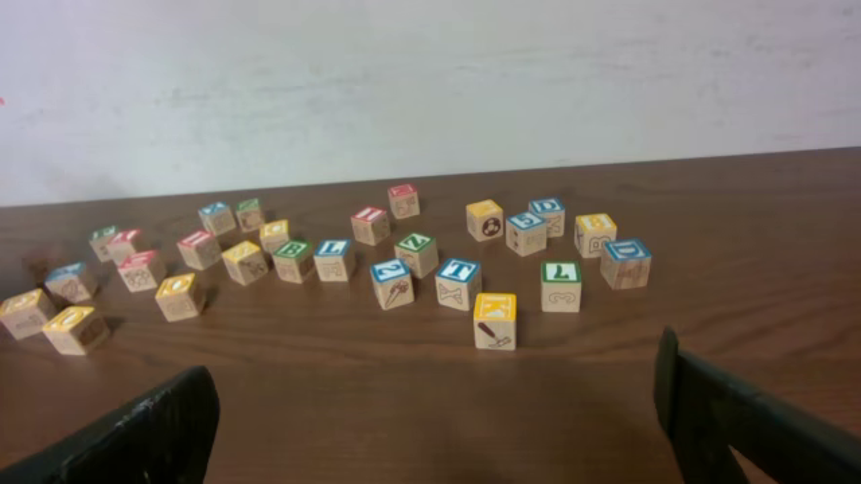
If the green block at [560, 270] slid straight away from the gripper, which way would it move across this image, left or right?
right
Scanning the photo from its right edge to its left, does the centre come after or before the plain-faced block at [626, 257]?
after
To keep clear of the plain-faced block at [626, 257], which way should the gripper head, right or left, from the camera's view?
left
